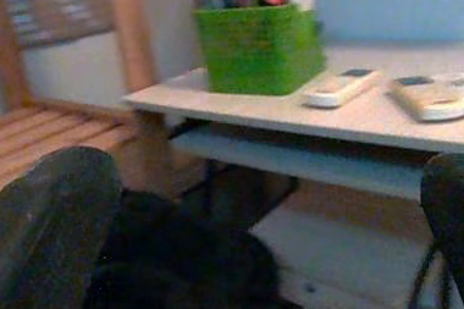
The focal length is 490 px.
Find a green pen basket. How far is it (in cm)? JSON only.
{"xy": [261, 50], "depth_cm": 65.3}
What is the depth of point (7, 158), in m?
0.774
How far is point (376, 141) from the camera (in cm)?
50.6
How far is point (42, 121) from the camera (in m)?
0.921
